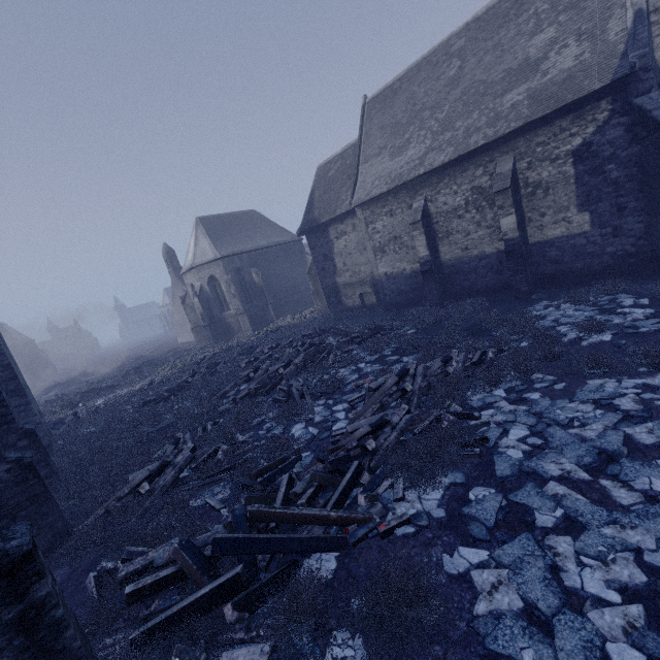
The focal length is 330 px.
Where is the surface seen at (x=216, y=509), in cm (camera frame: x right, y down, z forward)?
(-228, 360, 660)

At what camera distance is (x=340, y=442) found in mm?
6891

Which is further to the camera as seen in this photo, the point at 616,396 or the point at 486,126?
the point at 486,126

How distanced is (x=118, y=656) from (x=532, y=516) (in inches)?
220

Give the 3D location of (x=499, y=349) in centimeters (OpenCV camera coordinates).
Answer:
(492, 55, 958)

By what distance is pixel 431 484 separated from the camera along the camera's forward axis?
17.8ft

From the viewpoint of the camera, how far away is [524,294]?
14.5 metres

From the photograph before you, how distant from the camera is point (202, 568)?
462 centimetres

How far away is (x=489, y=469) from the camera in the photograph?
547 cm

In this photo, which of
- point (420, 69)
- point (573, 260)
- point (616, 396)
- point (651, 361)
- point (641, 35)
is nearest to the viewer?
point (616, 396)

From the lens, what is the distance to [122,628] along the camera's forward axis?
14.9 feet

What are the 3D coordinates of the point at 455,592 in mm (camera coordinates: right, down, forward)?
(1445, 3027, 3807)

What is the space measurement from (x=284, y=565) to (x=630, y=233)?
15.7 m

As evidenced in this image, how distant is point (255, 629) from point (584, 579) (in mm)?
3572

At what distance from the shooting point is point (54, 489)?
9.27m

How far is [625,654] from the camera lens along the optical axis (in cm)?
283

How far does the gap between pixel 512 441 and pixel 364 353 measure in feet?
25.9

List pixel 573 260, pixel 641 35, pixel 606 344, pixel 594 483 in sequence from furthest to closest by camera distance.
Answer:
pixel 573 260 > pixel 641 35 > pixel 606 344 > pixel 594 483

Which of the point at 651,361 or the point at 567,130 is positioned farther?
the point at 567,130

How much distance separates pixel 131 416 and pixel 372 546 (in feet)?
43.0

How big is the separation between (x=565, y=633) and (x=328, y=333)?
619 inches

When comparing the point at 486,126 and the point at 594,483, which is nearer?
the point at 594,483

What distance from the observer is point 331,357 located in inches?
558
